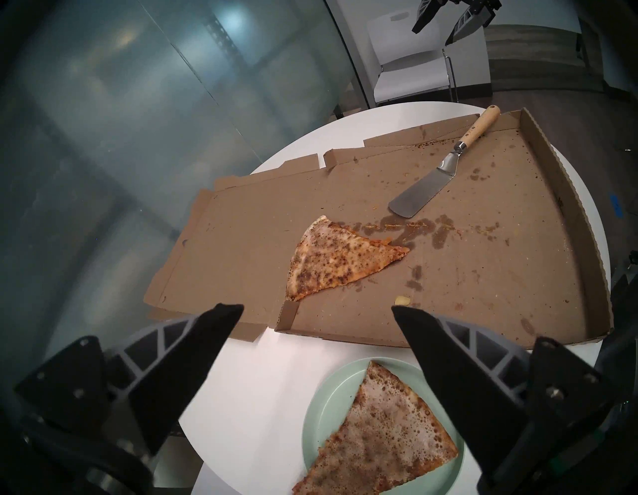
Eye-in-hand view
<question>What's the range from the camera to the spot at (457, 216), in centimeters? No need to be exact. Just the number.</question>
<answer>37</answer>
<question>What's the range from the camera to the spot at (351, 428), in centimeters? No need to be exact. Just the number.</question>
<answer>26</answer>
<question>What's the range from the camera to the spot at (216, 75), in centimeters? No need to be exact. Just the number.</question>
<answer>81</answer>
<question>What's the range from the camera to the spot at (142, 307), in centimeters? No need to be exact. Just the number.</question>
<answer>68</answer>
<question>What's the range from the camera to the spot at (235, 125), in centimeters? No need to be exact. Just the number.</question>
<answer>91</answer>
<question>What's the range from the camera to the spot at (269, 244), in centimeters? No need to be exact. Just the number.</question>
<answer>54</answer>
